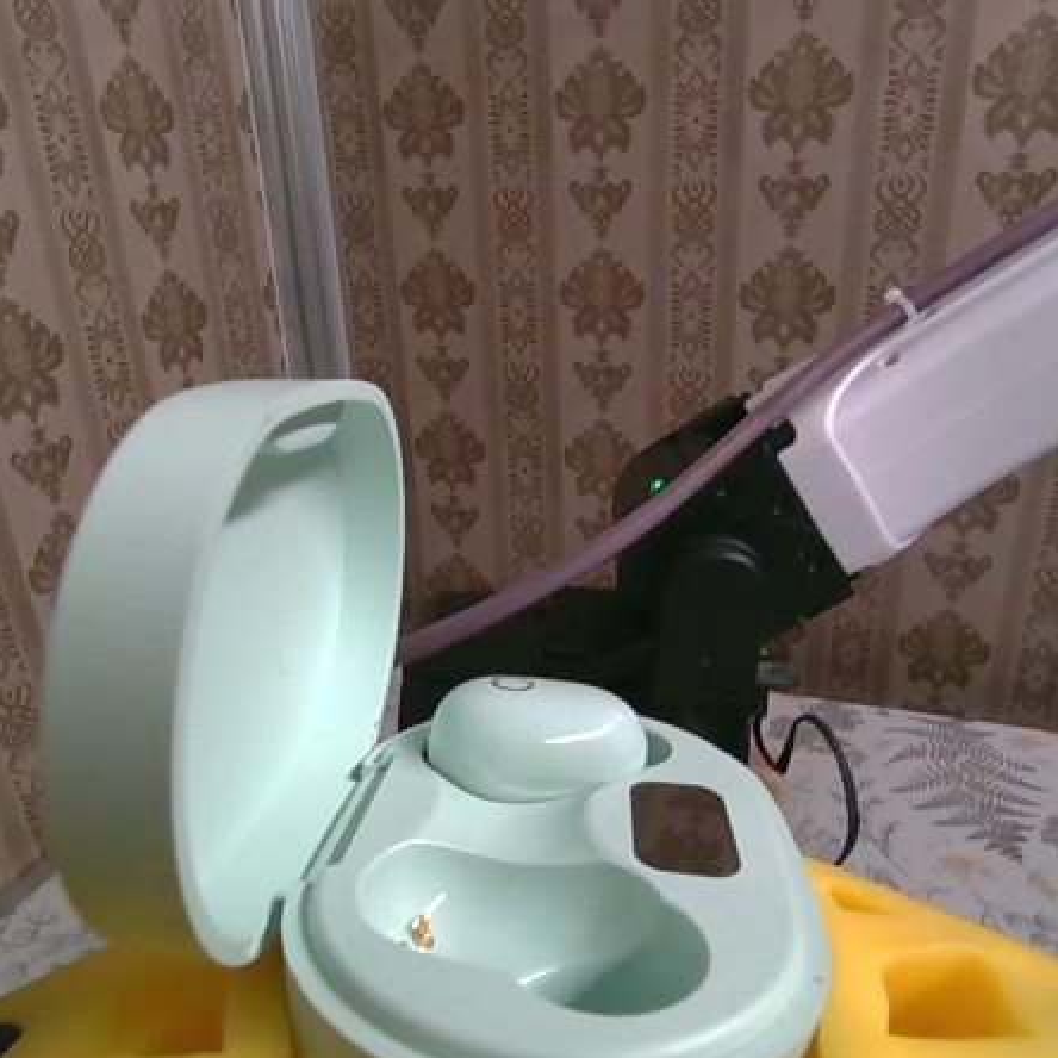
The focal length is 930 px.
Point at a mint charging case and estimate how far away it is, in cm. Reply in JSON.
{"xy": [599, 963], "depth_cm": 7.4}
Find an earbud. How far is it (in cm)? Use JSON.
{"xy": [518, 739], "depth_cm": 9.4}
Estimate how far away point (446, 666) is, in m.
0.32
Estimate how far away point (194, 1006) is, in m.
0.07
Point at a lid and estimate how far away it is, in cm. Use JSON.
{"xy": [275, 692], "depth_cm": 10.5}
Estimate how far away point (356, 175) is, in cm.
75.2
